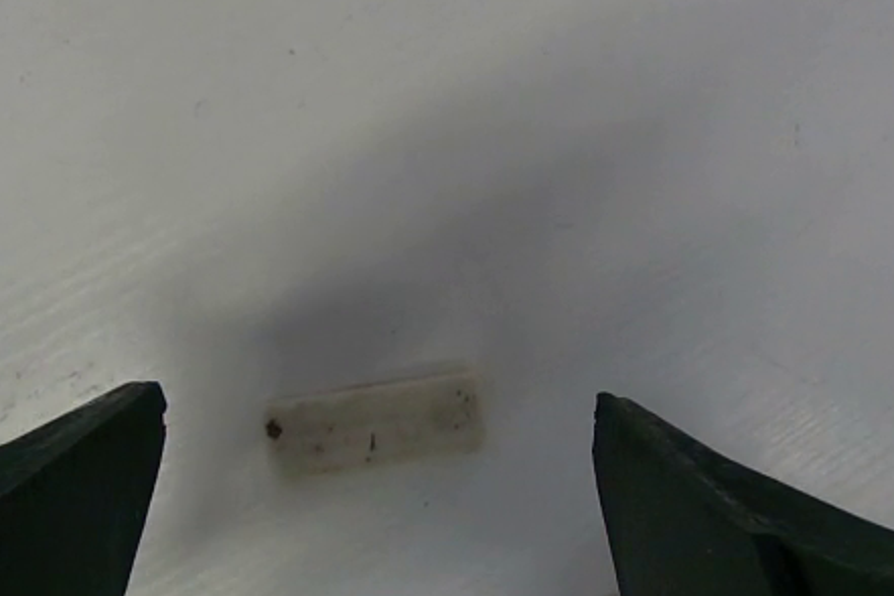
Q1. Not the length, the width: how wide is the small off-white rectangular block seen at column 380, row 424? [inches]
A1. 0.8 inches.

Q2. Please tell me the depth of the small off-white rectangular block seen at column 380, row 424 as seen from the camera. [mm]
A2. 192 millimeters.

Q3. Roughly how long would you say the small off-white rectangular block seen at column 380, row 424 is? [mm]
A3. 51 millimeters.

